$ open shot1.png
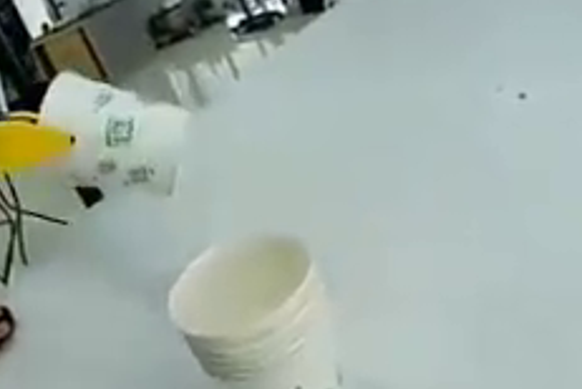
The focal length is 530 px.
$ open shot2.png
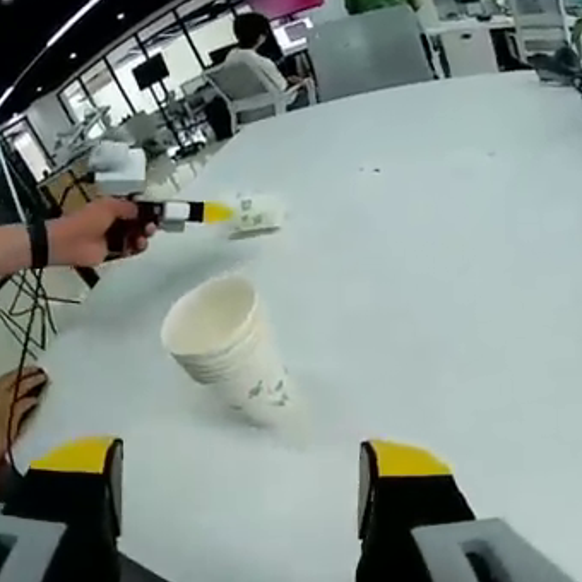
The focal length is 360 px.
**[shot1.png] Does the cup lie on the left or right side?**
left

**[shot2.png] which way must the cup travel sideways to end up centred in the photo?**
right

